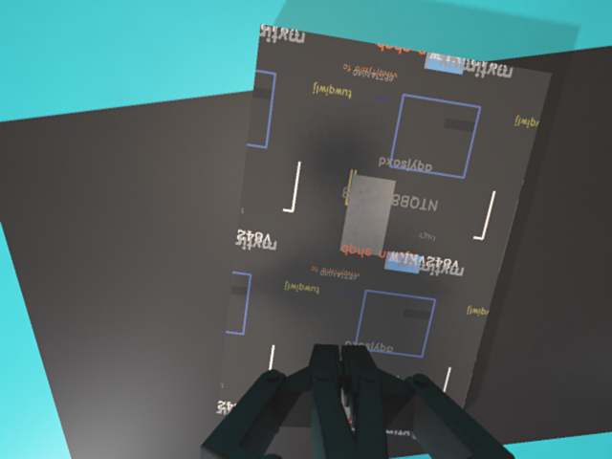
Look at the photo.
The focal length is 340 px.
The depth at the book at column 374, row 207 is eight inches.
Pixel column 406, row 264 has a depth from the camera of eight inches.
In camera coordinates, pixel column 127, row 106 has a depth of eight inches.
